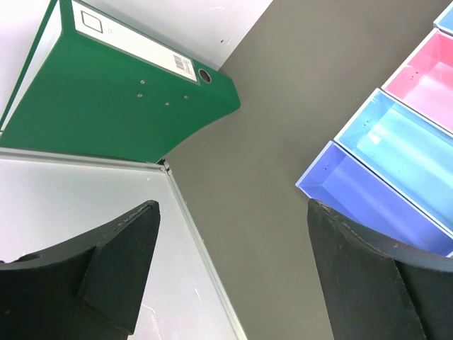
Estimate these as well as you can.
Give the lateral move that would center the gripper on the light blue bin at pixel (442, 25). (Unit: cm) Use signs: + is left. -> -21.2
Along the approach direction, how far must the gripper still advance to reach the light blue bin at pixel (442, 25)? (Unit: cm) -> 21.2
